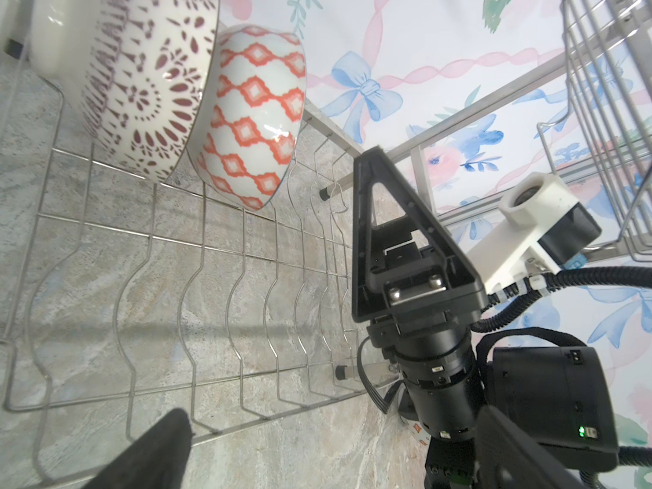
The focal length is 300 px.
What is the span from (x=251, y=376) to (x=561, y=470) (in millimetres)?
246

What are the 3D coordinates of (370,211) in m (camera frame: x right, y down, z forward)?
(0.023, -0.016, 0.152)

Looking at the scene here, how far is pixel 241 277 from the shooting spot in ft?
0.940

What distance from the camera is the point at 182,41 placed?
0.428 feet

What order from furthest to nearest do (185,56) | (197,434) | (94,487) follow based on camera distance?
(197,434) → (185,56) → (94,487)

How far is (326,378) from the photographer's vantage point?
338mm

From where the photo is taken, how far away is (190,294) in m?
0.248

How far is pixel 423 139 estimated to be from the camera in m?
0.341

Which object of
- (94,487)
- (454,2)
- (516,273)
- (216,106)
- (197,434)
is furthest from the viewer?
(454,2)

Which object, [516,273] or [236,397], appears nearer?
[516,273]

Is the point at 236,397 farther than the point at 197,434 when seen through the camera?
Yes

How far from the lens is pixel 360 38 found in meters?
0.420

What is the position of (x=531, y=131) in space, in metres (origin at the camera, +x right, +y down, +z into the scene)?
(0.422, -0.216, 0.600)

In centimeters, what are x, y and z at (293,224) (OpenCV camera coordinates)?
(-4.0, -2.3, 37.0)

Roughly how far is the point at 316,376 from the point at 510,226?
0.791 ft

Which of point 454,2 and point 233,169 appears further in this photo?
point 454,2

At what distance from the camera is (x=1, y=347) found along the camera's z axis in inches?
6.42

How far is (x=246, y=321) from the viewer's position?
280 millimetres

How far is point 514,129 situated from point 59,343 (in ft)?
2.397

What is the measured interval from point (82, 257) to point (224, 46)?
156 millimetres

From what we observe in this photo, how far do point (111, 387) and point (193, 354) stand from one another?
0.055 m

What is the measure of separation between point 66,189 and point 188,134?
0.412ft

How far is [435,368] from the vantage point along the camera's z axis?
7.86 inches
